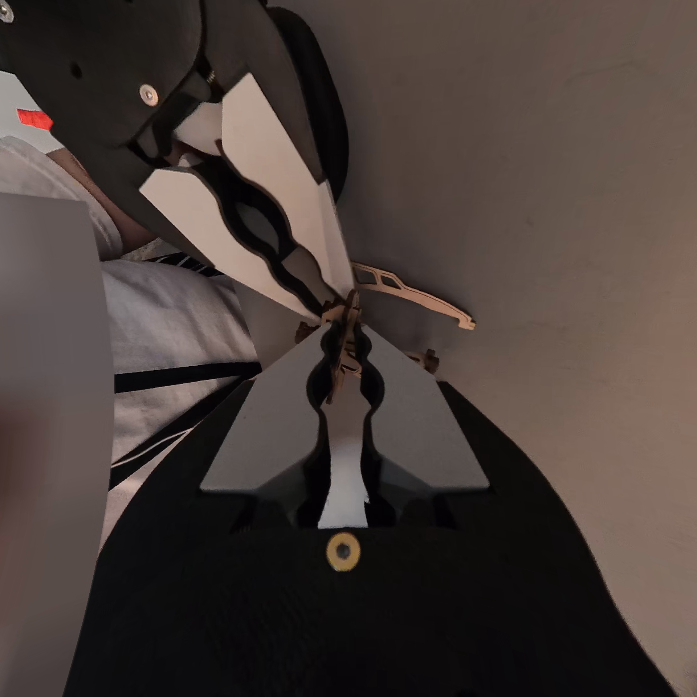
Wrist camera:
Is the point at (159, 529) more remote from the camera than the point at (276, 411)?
no
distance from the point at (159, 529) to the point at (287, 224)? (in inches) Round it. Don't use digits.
five inches
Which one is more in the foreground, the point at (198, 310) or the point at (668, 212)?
the point at (668, 212)
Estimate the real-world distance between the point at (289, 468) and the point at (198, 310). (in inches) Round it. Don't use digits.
eleven inches
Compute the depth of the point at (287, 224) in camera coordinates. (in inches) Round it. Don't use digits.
five inches
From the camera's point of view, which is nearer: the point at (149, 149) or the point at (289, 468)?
the point at (289, 468)
